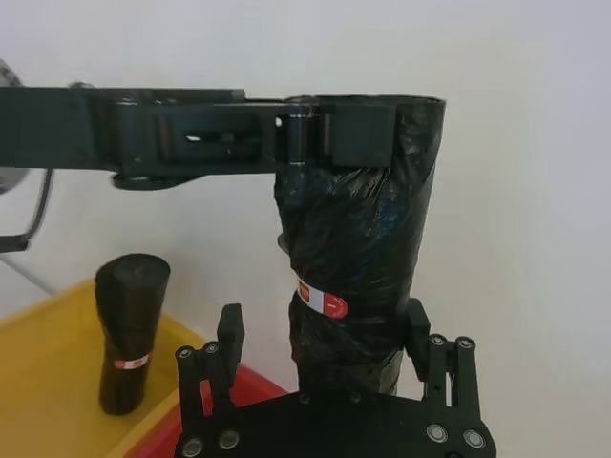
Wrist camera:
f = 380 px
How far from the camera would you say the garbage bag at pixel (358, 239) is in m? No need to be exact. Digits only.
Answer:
0.13
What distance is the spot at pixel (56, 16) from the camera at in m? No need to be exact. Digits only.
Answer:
0.35
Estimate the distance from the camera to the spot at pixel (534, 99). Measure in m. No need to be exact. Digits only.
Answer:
0.23
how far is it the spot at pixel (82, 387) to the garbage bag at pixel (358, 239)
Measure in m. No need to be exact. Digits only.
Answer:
0.38
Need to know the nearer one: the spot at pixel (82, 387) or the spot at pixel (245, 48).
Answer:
spot at pixel (245, 48)
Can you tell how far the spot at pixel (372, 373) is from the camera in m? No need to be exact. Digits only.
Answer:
0.15
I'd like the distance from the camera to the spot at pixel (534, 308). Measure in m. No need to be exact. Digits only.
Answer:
0.26
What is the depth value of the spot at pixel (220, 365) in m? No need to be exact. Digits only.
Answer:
0.14
